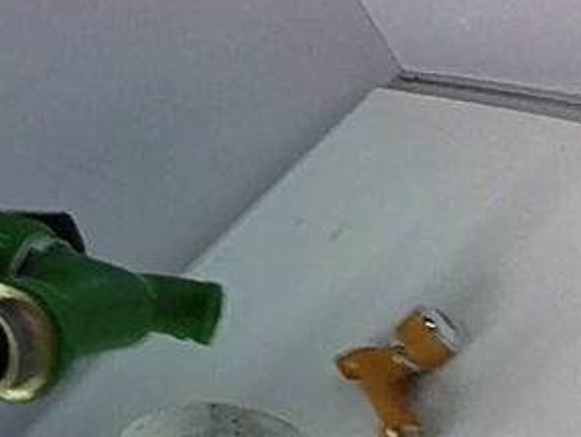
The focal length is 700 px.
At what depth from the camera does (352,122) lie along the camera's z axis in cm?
77.4

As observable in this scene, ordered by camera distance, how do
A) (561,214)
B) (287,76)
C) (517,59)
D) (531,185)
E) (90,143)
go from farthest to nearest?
(287,76), (90,143), (517,59), (531,185), (561,214)

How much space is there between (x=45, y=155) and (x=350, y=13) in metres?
0.38

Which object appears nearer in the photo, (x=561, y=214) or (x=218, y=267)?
(x=561, y=214)

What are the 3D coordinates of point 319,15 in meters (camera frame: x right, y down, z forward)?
(0.036, -0.231, 0.777)

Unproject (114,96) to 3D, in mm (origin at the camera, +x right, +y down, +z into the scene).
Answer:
(-175, -126, 688)

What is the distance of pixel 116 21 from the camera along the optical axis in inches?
26.41

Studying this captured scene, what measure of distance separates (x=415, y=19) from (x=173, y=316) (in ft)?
1.99

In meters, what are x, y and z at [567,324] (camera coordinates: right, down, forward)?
(0.176, 0.063, 0.417)

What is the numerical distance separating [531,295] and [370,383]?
0.12 m

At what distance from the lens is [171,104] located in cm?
72.0

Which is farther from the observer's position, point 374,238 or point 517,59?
point 517,59

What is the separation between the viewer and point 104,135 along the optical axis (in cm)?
69.3

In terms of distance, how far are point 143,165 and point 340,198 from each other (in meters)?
0.21

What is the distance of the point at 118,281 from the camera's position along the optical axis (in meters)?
0.19

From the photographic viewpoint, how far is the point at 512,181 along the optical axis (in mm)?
550

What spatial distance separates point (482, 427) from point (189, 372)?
29.4cm

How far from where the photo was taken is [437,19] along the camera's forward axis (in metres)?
0.70

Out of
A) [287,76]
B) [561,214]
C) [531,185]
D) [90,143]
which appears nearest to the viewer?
[561,214]

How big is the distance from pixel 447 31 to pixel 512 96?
101mm

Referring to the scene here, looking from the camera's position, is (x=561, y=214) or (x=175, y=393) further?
(x=175, y=393)

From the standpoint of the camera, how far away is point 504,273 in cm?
48.2

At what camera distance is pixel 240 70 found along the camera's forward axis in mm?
747
